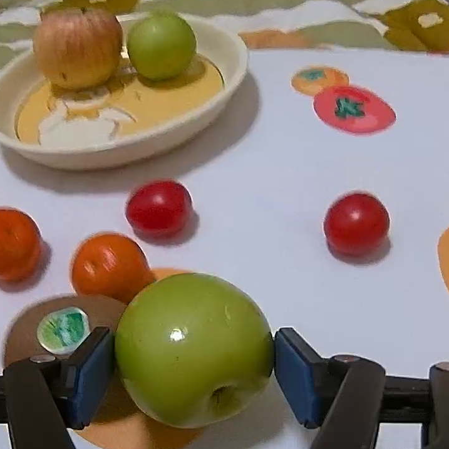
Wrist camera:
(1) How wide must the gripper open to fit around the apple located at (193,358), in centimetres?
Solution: 4.5 cm
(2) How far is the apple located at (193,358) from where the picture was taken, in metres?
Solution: It's about 0.120 m away.
